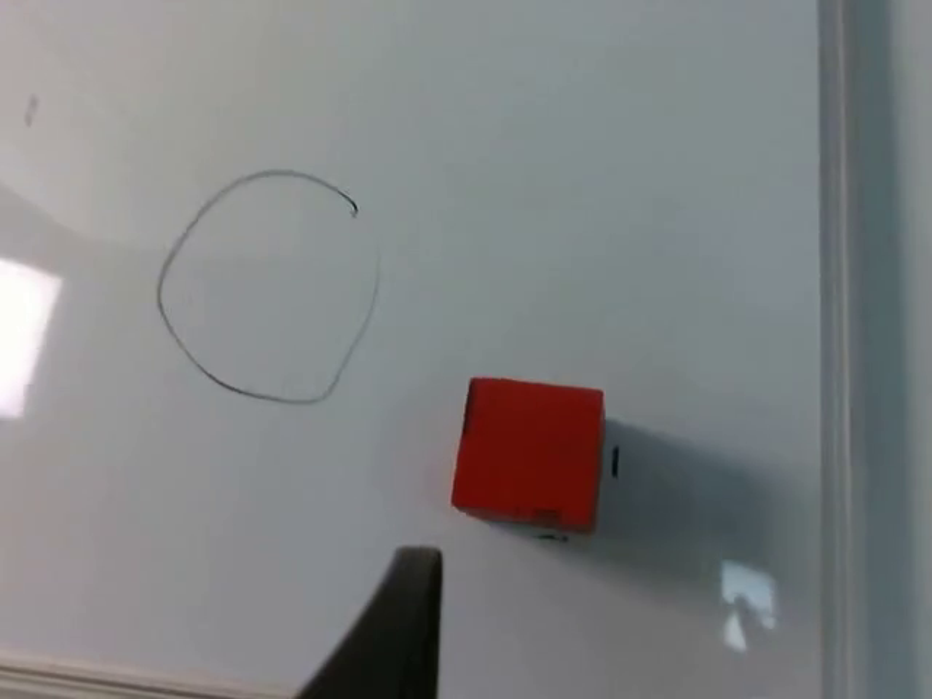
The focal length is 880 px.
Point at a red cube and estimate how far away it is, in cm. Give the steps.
Position in the image: (527, 453)
Opposite edges: (457, 450), (602, 466)
Apparent size = √((602 - 457)² + (466 - 450)²) = 146 px
Physical size ≈ 5.1 cm
Depth = focal length × physical size / apparent size = 880 × 5.1 / 146 = 30.7 cm
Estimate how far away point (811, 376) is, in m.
0.356
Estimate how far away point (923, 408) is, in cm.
34.9
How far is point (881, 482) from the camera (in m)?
0.342
